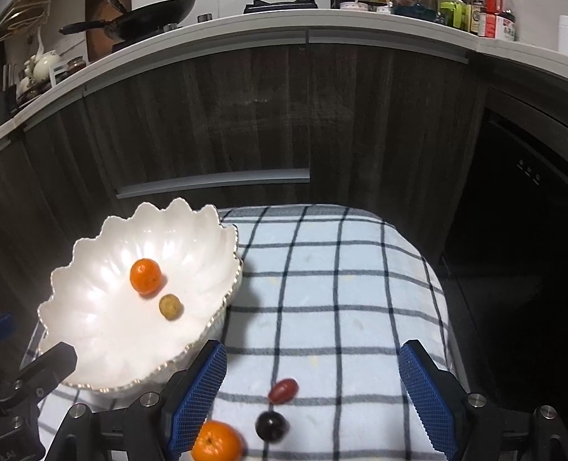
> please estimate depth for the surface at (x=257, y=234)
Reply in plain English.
Depth: 15.9 inches.
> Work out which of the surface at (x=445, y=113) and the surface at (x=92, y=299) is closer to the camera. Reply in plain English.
Closer: the surface at (x=92, y=299)
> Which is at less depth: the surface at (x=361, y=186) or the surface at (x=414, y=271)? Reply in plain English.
The surface at (x=414, y=271) is closest.
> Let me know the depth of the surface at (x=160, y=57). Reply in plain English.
Approximately 19.5 inches.
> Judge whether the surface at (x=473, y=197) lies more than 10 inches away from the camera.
yes
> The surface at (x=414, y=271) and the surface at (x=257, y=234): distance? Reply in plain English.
I'd say 8.9 inches.
